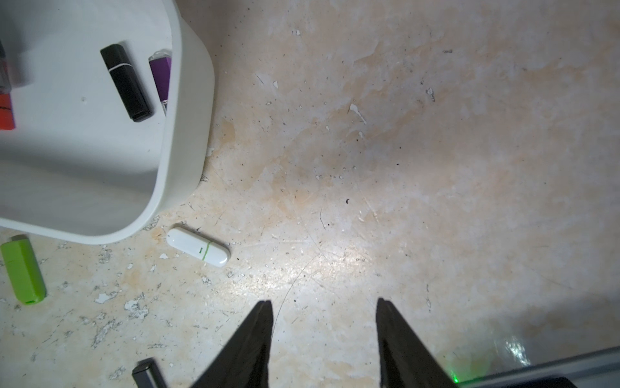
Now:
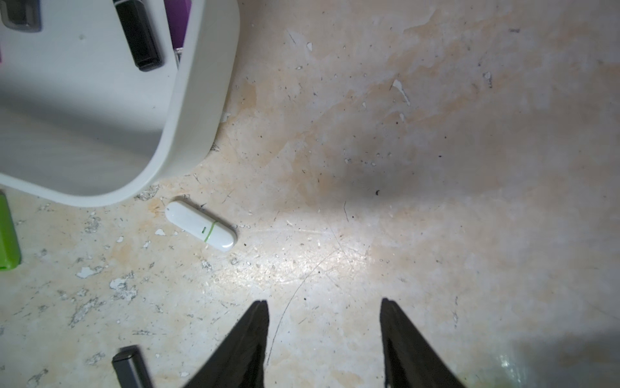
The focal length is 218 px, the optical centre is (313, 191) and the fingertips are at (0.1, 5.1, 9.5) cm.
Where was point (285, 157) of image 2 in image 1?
[265, 179]
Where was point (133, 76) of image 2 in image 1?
[129, 126]
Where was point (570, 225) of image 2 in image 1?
[518, 211]
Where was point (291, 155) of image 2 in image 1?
[269, 178]
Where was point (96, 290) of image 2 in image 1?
[113, 313]
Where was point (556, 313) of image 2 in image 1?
[517, 289]
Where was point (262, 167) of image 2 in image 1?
[246, 190]
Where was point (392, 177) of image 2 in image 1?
[358, 186]
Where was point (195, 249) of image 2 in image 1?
[195, 268]
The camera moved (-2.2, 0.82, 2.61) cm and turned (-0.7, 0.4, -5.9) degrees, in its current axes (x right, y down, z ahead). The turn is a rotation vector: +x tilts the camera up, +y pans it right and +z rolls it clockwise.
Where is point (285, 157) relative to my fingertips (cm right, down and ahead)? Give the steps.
In image 1: (265, 179)
Lens distortion: small
With the camera's turn undone = (265, 179) rotated by (0.7, -0.4, 5.9) degrees = (265, 171)
Shift in x = 265 - 285 = -20 px
Pixels from centre = 265 - 313 = -48 px
Depth = (focal length * move right - pixels from centre * move ahead) / shift = (218 * (-2.2) - (-48) * 2.61) / (-20) = (-479.6 - (-125.28)) / (-20) = -354.32 / (-20) = 17.7 cm
Right of the camera ~ -2.3 cm
Down from the camera ~ -2.6 cm
Offset = (right, down, depth) - fingertips = (-2.3, -2.6, 17.7) - (0.1, 5.1, 9.5) = (-2.4, -7.7, 8.2) cm
If I closed now, would that point be between the fingertips? no
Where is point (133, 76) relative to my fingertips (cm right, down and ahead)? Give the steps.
In image 1: (129, 126)
Lens distortion: small, but non-square pixels can throw off triangulation
Depth by eye ~ 16.0 cm
Right of the camera ~ -13.3 cm
Down from the camera ~ -7.9 cm
Offset = (right, down, depth) - fingertips = (-13.3, -7.9, 16.0) - (0.1, 5.1, 9.5) = (-13.4, -13.0, 6.5) cm
If I closed now, would that point be between the fingertips? no
